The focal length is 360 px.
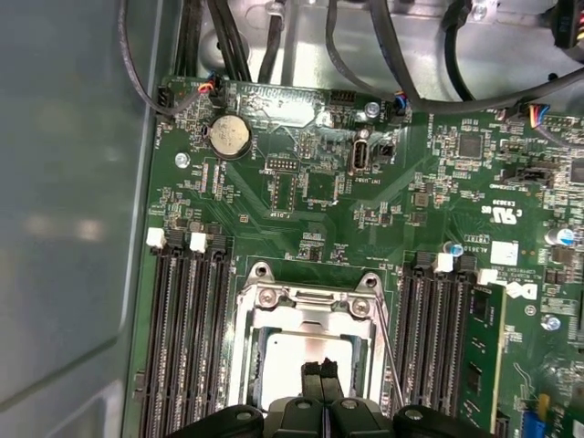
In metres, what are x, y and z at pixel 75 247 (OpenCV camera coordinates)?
(-0.081, 0.009, 0.134)

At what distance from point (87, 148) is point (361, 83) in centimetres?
14.1

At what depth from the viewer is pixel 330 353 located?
0.569 ft

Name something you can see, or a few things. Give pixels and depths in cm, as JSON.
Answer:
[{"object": "lowered cpu cover", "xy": [311, 315], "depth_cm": 17.6}]

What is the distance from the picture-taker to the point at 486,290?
162 mm

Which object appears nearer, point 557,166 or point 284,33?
point 557,166

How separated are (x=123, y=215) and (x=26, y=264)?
0.199 ft

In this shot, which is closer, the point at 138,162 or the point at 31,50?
the point at 31,50

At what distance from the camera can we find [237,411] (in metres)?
0.097

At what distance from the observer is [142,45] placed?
0.557ft

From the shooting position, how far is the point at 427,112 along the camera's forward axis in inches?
6.80

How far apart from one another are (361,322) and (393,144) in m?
0.091

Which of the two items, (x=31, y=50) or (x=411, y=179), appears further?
(x=411, y=179)

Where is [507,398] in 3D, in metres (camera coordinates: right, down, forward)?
(0.110, 0.088, 0.181)

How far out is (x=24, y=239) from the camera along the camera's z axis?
10.9 cm

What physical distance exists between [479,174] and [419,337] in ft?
0.288

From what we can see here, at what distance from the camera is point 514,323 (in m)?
0.181

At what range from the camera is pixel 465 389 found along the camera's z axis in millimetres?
170
